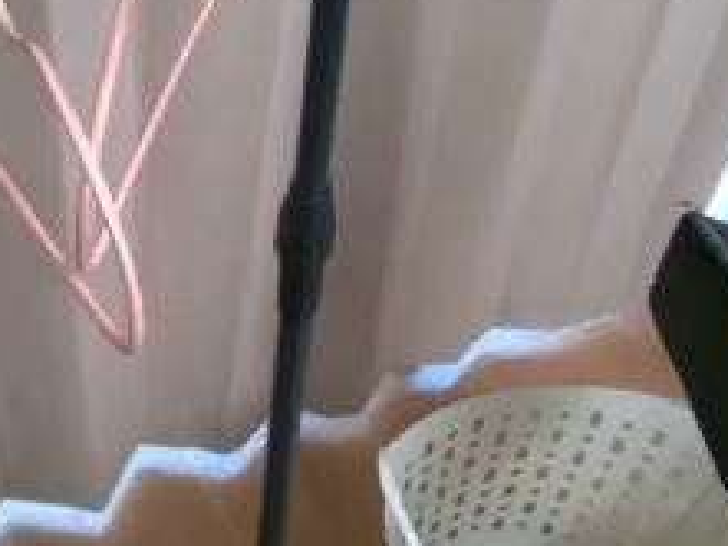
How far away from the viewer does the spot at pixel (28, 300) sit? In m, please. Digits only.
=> 1.122
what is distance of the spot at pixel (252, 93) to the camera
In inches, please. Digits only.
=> 43.6
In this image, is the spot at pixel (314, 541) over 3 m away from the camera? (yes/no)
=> No.
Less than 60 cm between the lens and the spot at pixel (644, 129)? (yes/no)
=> No.
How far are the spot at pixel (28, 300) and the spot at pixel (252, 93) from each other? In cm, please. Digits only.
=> 32.2
